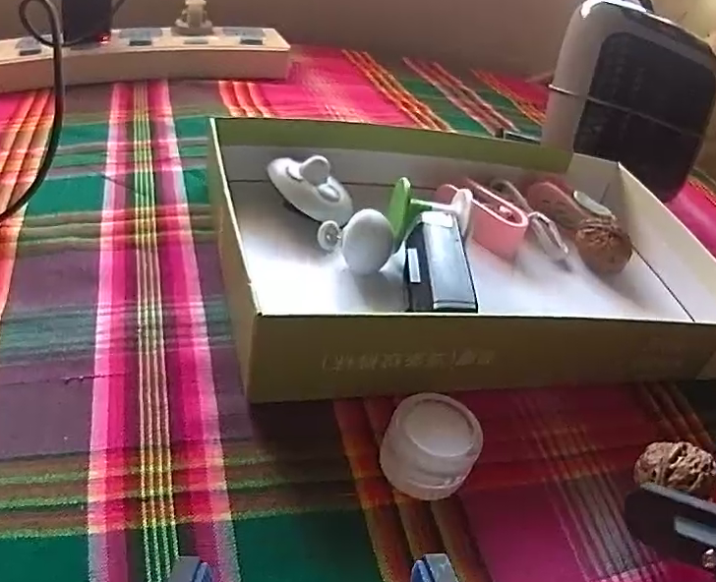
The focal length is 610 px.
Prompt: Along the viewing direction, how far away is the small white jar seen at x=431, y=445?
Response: 6.3 in.

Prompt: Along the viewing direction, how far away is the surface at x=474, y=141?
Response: 12.2 in.

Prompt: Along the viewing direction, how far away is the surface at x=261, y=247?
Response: 9.7 in.

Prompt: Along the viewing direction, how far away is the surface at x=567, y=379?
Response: 8.5 in.

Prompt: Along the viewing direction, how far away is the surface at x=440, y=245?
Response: 8.9 in.

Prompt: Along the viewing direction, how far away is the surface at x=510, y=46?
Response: 25.2 in.

